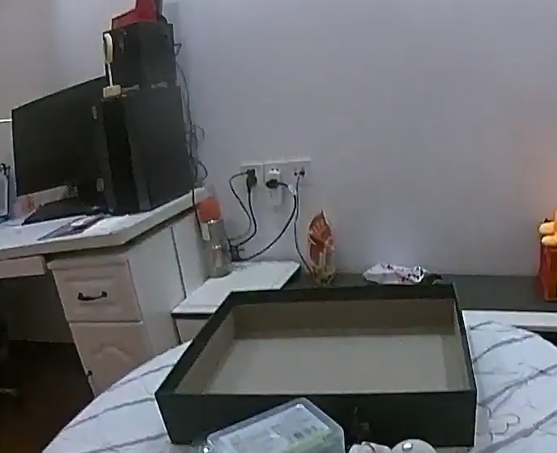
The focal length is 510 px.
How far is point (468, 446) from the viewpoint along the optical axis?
36.9cm

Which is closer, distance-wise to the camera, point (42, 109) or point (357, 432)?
point (357, 432)

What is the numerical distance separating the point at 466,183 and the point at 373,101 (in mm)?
390

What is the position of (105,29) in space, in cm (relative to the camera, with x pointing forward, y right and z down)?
(180.4, -69.7, -78.3)

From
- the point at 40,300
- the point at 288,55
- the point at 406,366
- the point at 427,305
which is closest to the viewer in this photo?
the point at 406,366

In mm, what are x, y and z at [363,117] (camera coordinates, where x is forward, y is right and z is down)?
(1577, 254, -350)

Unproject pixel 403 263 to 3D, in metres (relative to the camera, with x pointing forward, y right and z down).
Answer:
(1.646, 0.412, 0.119)

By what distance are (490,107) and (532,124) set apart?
14.0cm

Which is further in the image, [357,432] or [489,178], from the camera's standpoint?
[489,178]

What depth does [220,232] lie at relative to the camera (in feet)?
5.690

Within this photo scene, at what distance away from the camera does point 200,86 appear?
172.9 centimetres

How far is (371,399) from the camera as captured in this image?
377 millimetres

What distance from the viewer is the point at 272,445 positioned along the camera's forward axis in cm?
33.1

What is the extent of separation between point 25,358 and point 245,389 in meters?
2.304

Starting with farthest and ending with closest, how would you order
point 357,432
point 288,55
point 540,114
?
point 288,55, point 540,114, point 357,432

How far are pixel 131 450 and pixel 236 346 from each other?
21.2 cm

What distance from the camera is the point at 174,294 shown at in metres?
1.557

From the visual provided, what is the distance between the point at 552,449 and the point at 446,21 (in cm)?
138.5

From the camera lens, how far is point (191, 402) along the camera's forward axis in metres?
0.421

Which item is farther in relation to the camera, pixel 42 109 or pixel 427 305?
pixel 42 109

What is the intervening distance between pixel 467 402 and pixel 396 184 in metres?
1.283

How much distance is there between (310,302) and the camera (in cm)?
62.0

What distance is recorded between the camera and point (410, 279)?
1.531m
